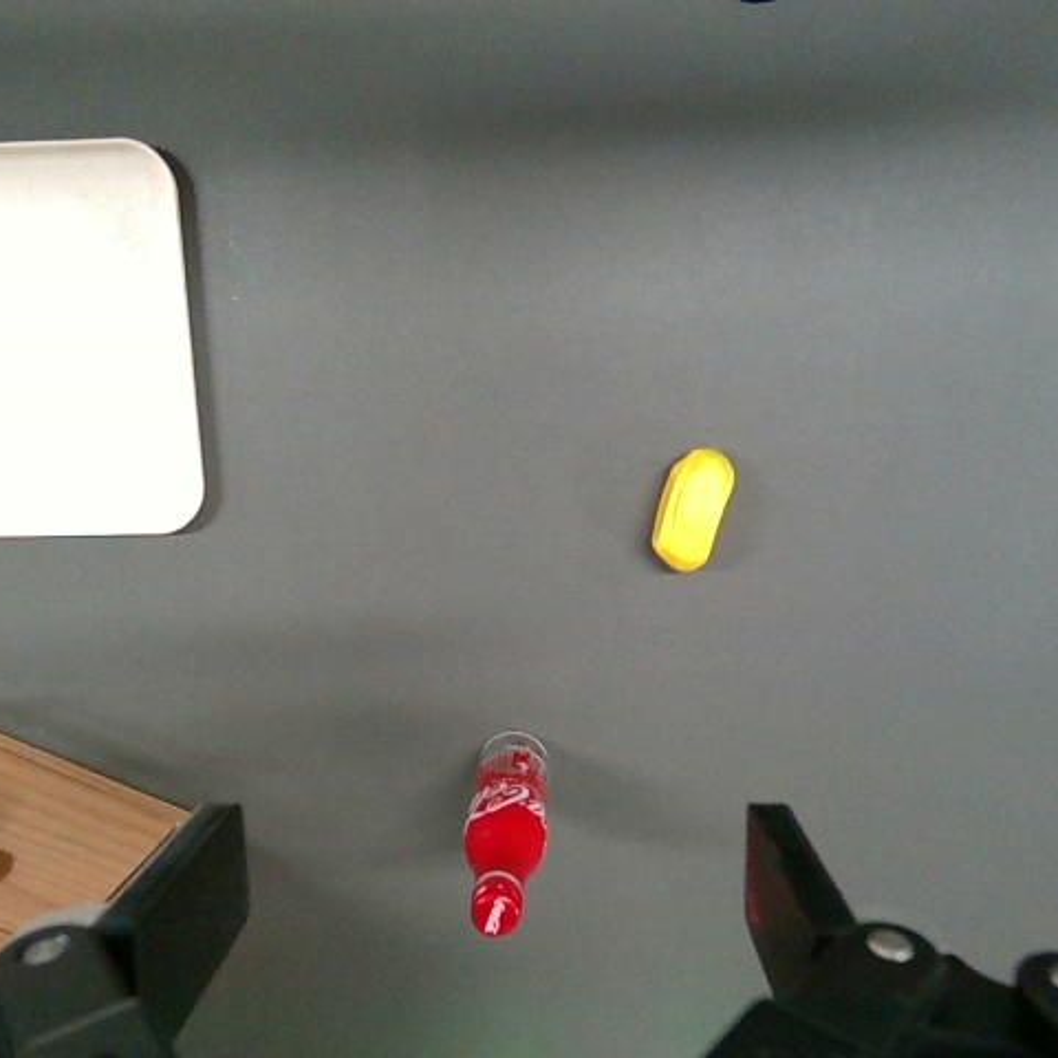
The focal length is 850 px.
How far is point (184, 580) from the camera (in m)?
0.618
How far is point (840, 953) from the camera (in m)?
0.095
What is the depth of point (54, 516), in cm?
60.8
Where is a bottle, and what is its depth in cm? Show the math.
Pixel: (508, 827)
Edges: (463, 835), (545, 835)
Span in the image = 545 - 463 = 82 px
True span ≈ 5.1 cm
Distance = focal length * true span / span in the image = 850 * 5.1 / 82 = 52.9 cm
